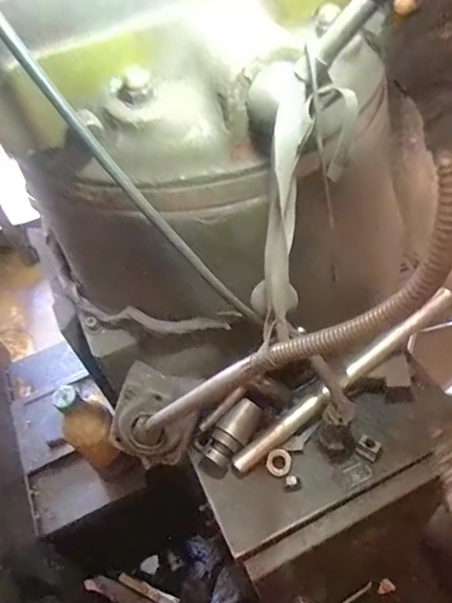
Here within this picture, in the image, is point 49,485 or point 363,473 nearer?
point 363,473

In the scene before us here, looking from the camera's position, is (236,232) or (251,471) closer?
(236,232)

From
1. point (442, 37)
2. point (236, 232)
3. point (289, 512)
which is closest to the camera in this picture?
point (442, 37)

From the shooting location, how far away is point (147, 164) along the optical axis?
36.6cm

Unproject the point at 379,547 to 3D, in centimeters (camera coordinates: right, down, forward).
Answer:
(40.9, 65.8, 121.7)

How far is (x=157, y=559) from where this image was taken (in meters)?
1.14

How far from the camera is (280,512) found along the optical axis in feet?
1.68

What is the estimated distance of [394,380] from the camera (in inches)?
22.04

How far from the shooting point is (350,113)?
309mm

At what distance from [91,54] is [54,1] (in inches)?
1.54

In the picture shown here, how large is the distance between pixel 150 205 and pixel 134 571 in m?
1.05

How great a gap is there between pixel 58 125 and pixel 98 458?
1.425 ft

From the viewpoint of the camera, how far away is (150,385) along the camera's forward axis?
0.49 metres

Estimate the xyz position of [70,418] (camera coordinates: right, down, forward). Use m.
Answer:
(-0.197, 0.150, 0.598)

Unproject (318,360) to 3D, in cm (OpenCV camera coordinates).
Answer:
(10.0, 6.4, 50.6)

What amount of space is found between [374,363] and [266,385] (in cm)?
13.4

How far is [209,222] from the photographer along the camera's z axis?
399 millimetres

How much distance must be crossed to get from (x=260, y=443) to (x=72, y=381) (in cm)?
40.5

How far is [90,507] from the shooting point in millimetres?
701

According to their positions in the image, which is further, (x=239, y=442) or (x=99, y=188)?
(x=239, y=442)

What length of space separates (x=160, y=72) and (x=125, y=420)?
328 millimetres

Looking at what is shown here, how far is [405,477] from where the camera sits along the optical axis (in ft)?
1.71

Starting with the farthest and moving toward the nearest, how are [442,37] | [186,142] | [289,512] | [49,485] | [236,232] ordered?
1. [49,485]
2. [289,512]
3. [236,232]
4. [186,142]
5. [442,37]
